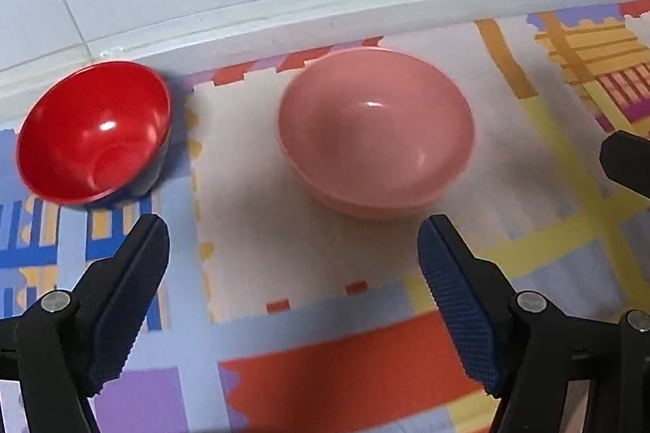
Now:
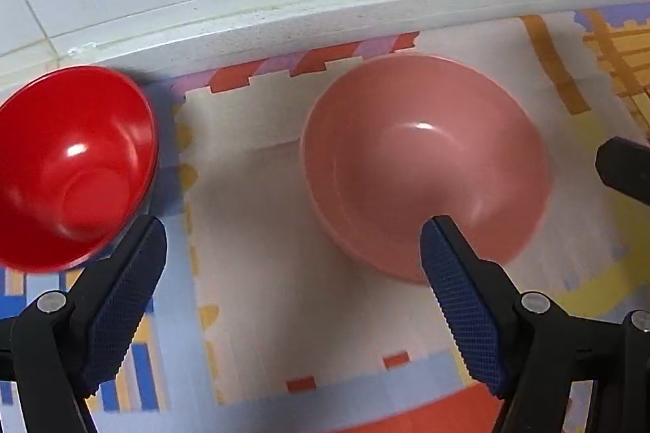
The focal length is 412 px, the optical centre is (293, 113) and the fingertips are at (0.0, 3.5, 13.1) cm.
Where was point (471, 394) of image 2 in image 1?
[423, 323]
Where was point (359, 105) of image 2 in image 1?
[324, 90]
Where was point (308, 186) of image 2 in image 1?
[286, 153]
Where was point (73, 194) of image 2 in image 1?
[102, 161]
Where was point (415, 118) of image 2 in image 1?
[370, 99]
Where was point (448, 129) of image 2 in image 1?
[398, 107]
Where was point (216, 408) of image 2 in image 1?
[208, 327]
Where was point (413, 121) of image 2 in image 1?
[369, 101]
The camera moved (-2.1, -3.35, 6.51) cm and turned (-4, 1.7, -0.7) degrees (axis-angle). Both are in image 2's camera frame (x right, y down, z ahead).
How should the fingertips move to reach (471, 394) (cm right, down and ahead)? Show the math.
Match in image 1: (423, 323)
Lens distortion: too large to triangulate
Depth ~ 15.9 cm
Right of the camera ~ 9.1 cm
Down from the camera ~ 14.4 cm
From the fingertips = (right, down, depth) - fingertips = (9.1, 14.4, 15.9) - (0.0, 3.5, 13.1) = (9.1, 10.9, 2.8) cm
Would the fingertips close on that exact spot? no
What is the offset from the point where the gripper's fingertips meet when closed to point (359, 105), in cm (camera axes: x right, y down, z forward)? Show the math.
Match in image 1: (324, 90)
Lens distortion: small
Corrected for the turn = (324, 90) rotated by (4, -1.7, 0.7) degrees = (312, 61)
Disparity in x = 312 - 359 = -47 px
Pixels from centre = 312 - 293 = 19 px
Depth = (focal length * move right - pixels from centre * move ahead) / disparity = (412 * (-2.1) - 19 * 6.51) / (-47) = (-865.2 - 123.69) / (-47) = -988.89 / (-47) = 21.0 cm
Right of the camera = (x - centre x) * depth / focal length = (359 - 293) * 21.0 / 412 = 3.4 cm
Down from the camera = (y - centre y) * depth / focal length = (105 - 113) * 21.0 / 412 = -0.4 cm
From the fingertips = (right, down, depth) - fingertips = (3.4, -0.4, 21.0) - (0.0, 3.5, 13.1) = (3.4, -3.9, 7.9) cm
Would the fingertips close on that exact spot? no
